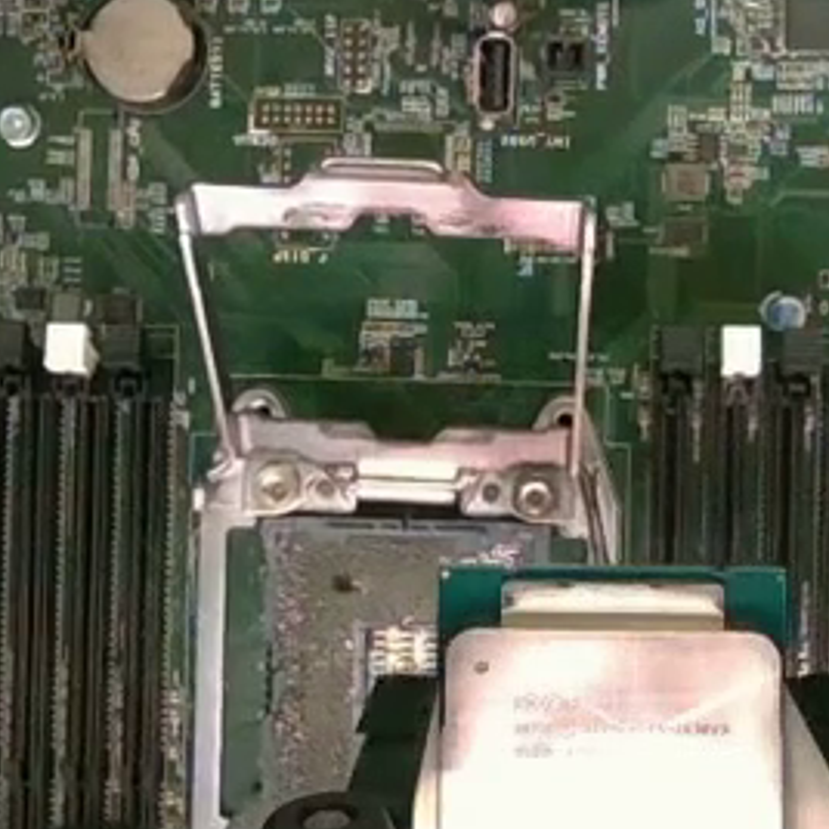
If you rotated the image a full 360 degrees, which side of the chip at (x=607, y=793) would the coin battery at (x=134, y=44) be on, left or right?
left

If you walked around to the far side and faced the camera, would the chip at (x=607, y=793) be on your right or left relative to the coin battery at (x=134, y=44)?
left

